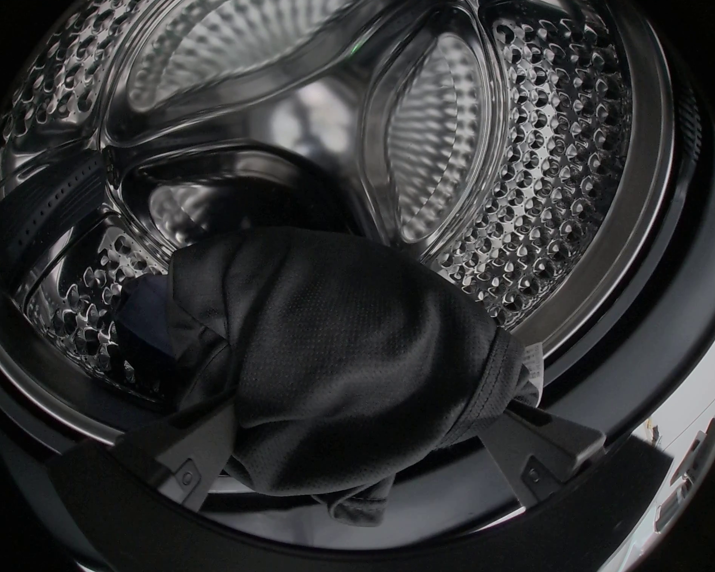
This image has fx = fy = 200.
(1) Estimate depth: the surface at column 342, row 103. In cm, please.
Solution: Roughly 12.6 cm.
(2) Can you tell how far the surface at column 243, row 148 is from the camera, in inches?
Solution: Estimated at 5.5 in.
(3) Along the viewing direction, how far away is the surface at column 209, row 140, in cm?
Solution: Approximately 12.5 cm.
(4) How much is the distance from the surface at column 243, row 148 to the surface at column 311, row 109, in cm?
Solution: I get 7.0 cm.
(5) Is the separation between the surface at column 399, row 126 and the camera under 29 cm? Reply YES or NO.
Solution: YES
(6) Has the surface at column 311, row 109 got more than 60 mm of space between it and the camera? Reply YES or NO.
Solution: YES
